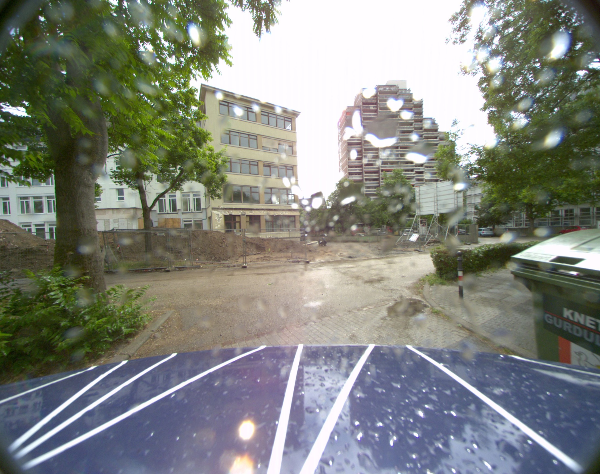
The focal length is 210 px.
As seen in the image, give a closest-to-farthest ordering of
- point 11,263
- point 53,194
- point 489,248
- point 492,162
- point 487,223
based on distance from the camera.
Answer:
point 53,194, point 492,162, point 489,248, point 11,263, point 487,223

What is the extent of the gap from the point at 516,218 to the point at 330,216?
1507 inches

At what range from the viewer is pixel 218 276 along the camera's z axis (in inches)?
371

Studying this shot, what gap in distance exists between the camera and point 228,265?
11928 mm

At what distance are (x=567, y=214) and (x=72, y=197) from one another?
57230 mm

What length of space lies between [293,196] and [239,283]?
28.9m

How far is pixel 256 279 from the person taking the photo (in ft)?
27.7

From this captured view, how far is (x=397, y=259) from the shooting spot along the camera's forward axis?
39.1 feet

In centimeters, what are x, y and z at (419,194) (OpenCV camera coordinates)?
(1441, -543, 2562)

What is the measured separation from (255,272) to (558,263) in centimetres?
981

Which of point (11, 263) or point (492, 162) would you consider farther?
point (11, 263)

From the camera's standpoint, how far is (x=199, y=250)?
14.6m

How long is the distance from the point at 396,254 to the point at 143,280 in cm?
1436

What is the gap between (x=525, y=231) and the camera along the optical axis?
36915mm

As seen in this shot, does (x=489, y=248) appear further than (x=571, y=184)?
No

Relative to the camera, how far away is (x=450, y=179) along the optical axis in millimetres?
7621

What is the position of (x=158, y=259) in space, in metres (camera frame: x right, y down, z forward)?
(-8.86, 1.22, 13.07)

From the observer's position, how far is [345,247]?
2307 cm

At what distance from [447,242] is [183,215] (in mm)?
35287

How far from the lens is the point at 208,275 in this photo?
31.2 feet

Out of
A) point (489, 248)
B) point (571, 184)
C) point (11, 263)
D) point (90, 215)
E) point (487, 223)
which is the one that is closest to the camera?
point (489, 248)

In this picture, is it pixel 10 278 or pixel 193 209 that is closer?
pixel 10 278

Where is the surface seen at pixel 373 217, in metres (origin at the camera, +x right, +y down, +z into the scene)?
(19.29, -5.83, 55.85)
